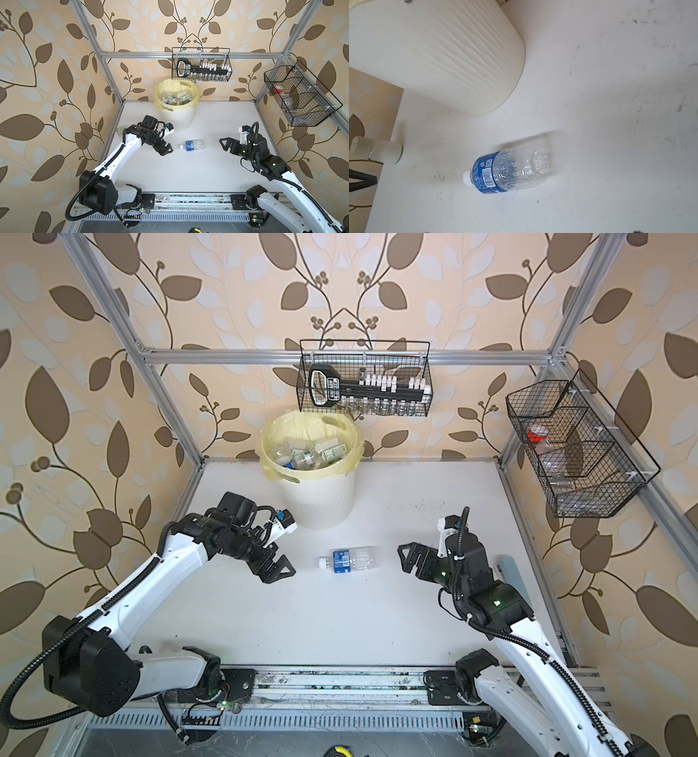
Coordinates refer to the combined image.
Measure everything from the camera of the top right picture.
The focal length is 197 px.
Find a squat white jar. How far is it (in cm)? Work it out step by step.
Pixel: (378, 149)
Edges: (374, 160), (377, 139)
Size in pixels = √((377 − 374)² + (160 − 139)²) = 21 px
True size ≈ 5.8 cm
Distance from the camera = focal length × true size ÷ size in pixels = 197 × 5.8 ÷ 21 = 54.4 cm
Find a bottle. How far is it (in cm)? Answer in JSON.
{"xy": [508, 171], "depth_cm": 30.5}
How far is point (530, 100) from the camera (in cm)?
38.9
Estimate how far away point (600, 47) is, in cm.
33.8
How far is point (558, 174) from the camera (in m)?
0.31
